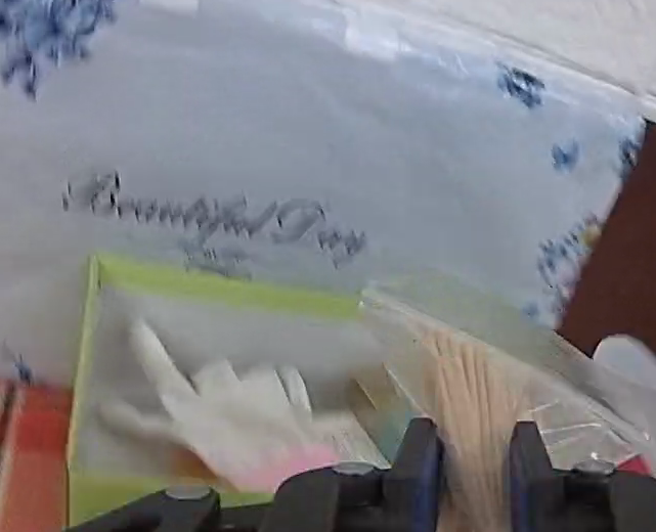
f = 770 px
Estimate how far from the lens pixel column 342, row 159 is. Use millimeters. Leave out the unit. 420
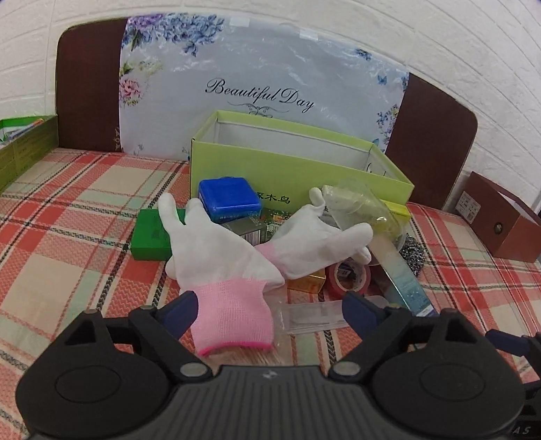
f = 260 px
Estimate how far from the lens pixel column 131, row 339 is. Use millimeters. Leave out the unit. 76
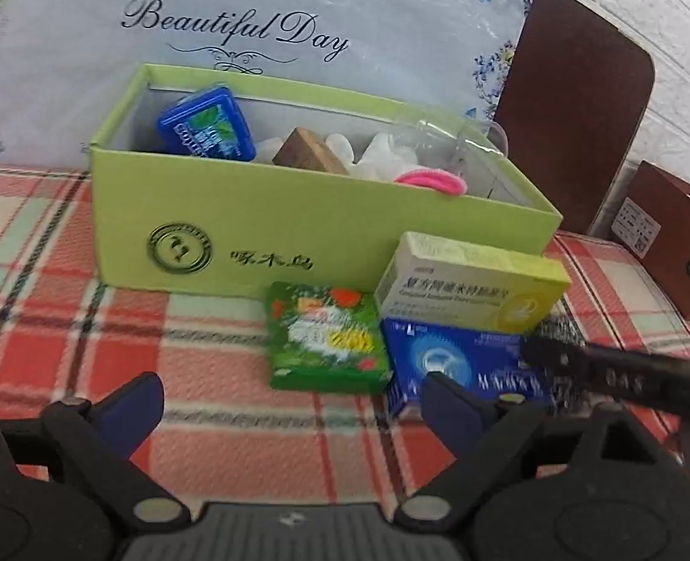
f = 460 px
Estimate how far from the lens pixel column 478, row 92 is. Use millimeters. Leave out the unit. 379
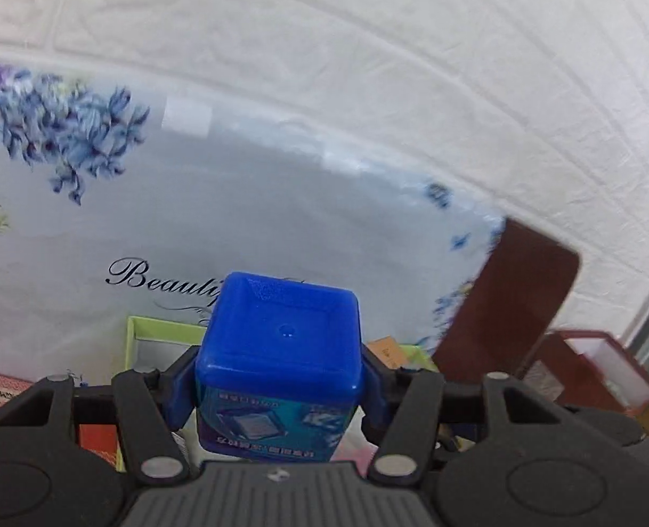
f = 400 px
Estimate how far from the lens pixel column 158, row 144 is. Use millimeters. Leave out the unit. 219
